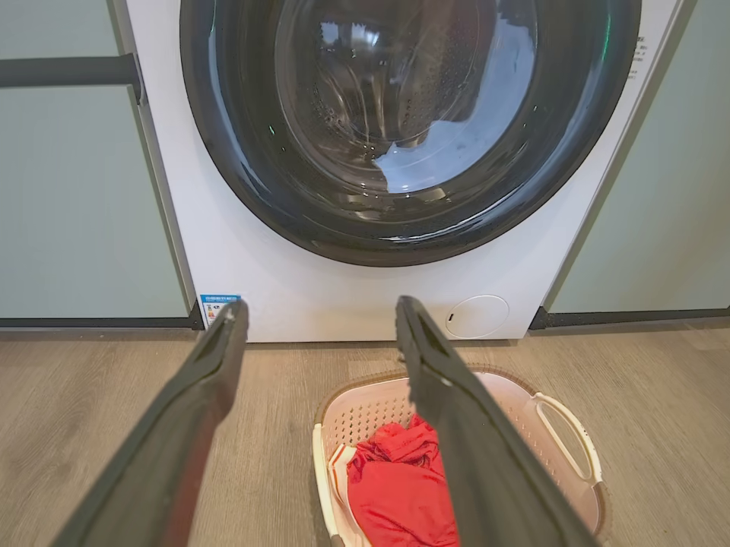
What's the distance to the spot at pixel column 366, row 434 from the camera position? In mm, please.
Close to 547 millimeters.
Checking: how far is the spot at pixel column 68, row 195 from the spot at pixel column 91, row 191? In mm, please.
Straight line: 35 millimeters.
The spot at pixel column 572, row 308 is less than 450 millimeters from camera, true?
no
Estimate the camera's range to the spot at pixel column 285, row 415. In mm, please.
611 millimeters.
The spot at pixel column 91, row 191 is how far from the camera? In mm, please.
About 472 millimeters from the camera.
